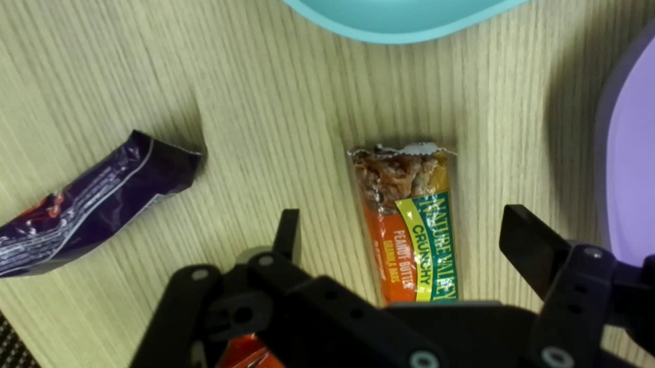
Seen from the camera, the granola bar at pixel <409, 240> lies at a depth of 19 centimeters.
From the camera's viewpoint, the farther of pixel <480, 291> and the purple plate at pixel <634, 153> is pixel <480, 291>.
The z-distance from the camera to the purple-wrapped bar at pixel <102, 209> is 17 centimeters.
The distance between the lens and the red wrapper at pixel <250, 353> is 19 centimeters.
